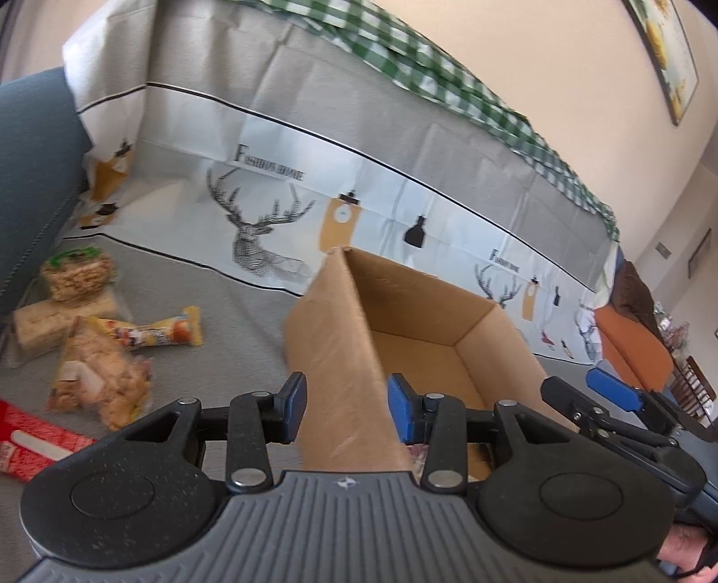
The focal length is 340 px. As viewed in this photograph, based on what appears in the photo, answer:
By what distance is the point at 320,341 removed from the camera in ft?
0.999

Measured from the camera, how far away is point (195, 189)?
464mm

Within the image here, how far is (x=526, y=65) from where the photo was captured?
628mm

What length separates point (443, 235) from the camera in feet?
2.285

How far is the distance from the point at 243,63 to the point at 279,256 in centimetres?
32.0

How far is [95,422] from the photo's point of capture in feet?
0.629

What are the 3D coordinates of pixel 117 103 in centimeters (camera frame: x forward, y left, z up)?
(28.9, 29.2, 24.9)

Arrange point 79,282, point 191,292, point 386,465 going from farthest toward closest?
1. point 191,292
2. point 79,282
3. point 386,465

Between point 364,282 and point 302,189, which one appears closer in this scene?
point 364,282

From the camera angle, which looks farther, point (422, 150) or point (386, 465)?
point (422, 150)

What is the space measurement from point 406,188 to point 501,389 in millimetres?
406

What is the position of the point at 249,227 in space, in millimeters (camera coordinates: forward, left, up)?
(512, 160, 119)

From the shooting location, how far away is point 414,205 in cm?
63.7

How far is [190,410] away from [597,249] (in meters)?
1.380

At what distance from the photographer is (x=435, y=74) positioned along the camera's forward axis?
0.505 m

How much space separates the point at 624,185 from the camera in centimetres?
102.5

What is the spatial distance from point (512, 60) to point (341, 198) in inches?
24.21

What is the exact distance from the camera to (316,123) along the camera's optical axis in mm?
496

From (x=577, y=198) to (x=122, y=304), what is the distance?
1.128 metres

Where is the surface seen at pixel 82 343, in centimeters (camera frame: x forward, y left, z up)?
(19.5, 20.5, -3.3)

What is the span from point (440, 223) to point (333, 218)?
0.245m

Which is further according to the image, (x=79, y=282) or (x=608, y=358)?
(x=608, y=358)

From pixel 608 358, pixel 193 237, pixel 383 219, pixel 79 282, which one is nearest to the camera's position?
pixel 79 282
